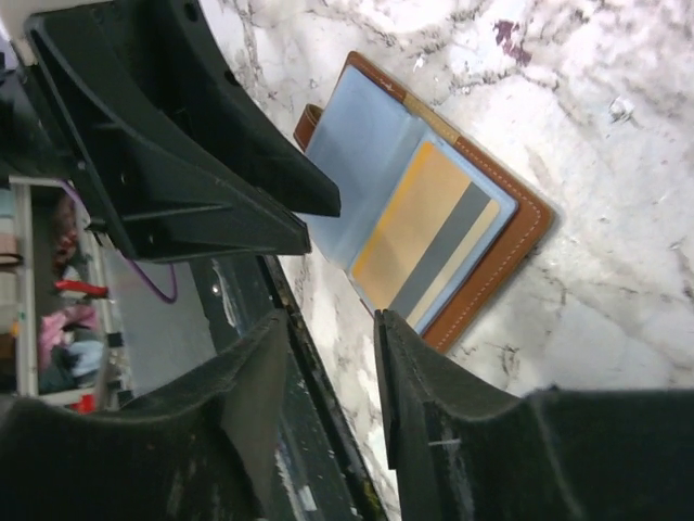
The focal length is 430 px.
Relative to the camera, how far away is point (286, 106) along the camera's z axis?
1.023 feet

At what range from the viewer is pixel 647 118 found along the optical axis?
136mm

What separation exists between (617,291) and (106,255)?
0.950 meters

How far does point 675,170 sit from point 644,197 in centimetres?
1.1

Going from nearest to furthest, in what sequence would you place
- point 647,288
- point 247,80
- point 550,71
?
1. point 647,288
2. point 550,71
3. point 247,80

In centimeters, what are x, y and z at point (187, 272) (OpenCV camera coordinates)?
(-18.9, 1.1, 48.9)

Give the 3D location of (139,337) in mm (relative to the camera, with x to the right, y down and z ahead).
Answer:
(-343, 119, 686)

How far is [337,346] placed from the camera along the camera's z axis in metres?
0.272

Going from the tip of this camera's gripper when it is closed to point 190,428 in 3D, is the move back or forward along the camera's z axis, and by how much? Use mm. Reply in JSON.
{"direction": "back", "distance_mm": 91}

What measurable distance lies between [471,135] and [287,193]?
91 mm

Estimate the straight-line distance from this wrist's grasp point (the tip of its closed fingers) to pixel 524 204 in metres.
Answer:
0.086

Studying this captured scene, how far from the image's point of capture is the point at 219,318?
1.363 ft

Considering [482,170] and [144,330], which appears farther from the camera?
[144,330]

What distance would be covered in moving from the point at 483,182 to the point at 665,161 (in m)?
0.061

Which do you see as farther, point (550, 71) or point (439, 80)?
point (439, 80)

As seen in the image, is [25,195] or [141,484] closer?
[141,484]

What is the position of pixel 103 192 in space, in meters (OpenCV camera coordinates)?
(-0.103, -0.029, 0.175)

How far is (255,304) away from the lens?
0.362 m

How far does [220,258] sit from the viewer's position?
0.413 m

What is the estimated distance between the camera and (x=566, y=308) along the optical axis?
0.158m

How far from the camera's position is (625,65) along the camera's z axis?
0.141m

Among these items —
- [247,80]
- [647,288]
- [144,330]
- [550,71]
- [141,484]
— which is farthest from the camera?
[144,330]

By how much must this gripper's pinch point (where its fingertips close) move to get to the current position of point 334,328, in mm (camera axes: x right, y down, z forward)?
(-4, 22, 124)

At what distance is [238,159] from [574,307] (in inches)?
6.47

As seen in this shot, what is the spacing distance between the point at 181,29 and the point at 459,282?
165 millimetres

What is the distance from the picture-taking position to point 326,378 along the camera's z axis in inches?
11.50

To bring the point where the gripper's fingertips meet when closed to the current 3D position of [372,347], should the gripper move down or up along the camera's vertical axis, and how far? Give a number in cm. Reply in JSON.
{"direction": "down", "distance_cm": 2.9}
